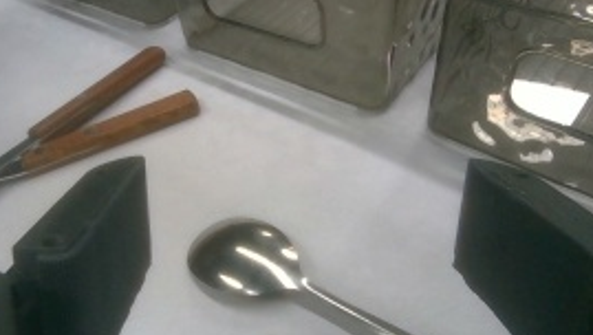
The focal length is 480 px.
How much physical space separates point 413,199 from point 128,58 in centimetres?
21.3

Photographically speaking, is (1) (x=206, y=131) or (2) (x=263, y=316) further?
(1) (x=206, y=131)

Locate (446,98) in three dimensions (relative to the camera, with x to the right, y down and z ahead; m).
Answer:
(0.068, -0.032, 0.225)

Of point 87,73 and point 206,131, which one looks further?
point 87,73

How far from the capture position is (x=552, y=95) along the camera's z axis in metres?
0.25

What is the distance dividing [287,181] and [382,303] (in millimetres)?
73

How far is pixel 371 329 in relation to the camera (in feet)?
0.59

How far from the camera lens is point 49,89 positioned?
300 mm

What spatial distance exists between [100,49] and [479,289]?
310mm

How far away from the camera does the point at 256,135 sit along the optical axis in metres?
0.26

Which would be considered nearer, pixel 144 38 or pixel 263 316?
pixel 263 316

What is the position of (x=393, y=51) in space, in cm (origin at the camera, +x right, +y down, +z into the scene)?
(4.7, -5.6, 23.6)

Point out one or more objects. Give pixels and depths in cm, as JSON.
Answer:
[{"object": "spoon", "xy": [250, 261], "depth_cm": 20.1}]

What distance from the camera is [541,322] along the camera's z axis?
0.08 meters

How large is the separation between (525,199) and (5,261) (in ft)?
0.71

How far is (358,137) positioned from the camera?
24.9cm

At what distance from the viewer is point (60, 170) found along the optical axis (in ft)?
0.81

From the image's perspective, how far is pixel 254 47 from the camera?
278mm
